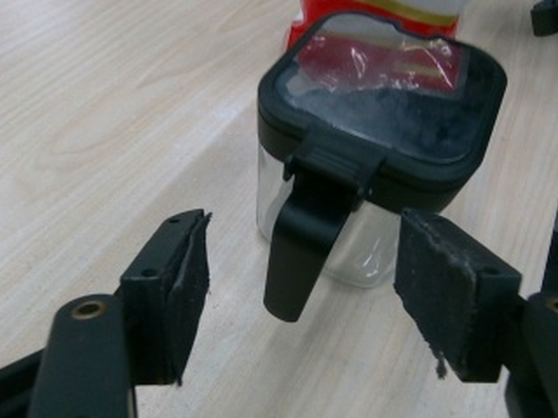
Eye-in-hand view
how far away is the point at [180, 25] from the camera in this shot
About 29.2 cm.

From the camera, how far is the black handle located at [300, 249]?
About 11.6 cm.

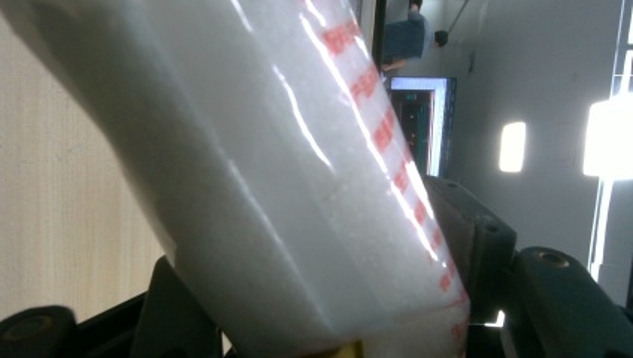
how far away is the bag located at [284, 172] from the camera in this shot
About 5.2 cm.

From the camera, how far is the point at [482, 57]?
About 232.5 cm.

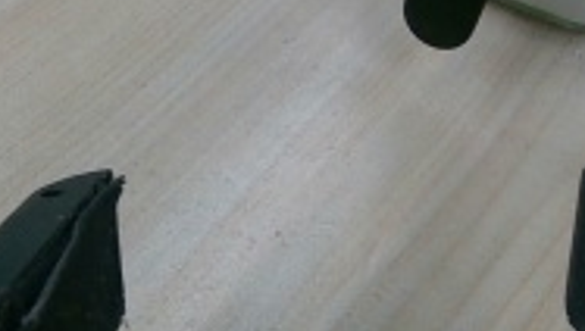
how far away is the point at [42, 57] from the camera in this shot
About 16.4 cm.

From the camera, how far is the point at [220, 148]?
About 15.2 cm.

